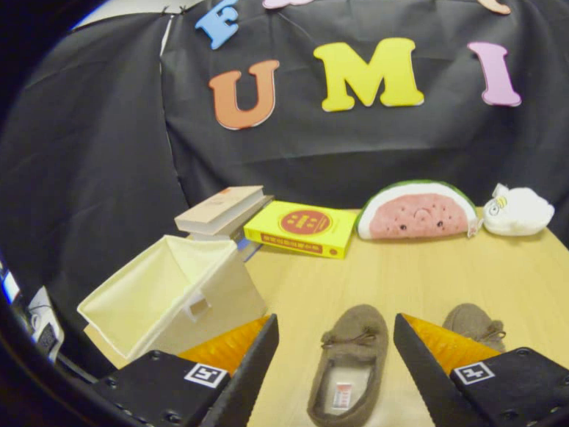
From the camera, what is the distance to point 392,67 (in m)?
0.610

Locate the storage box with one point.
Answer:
(175, 297)

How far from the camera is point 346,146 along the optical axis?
80.0cm

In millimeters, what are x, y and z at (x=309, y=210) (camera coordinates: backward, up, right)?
(-675, 10, 71)

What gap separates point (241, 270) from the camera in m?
0.356

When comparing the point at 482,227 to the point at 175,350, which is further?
the point at 482,227

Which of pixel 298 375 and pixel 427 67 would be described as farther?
pixel 427 67

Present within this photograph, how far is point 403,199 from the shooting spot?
1.656 feet

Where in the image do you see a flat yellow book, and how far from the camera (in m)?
(305, 228), 0.590 m

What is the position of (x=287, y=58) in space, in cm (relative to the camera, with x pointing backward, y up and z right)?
(-73.9, 69.1, -3.8)

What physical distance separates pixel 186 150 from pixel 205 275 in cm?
96.9

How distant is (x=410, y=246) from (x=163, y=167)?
1120 millimetres

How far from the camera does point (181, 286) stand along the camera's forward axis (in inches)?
17.69

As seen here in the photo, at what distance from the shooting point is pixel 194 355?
0.088m

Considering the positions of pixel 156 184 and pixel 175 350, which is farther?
pixel 156 184

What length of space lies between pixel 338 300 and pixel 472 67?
0.955 metres

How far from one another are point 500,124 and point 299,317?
946 millimetres

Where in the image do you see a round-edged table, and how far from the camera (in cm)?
[454,274], 36.9 cm

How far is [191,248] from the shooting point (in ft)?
1.306

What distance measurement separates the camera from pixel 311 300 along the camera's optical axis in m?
0.408

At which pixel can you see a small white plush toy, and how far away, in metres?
(517, 211), 0.359 metres

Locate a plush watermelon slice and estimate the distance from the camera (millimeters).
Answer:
[416,211], 488 millimeters
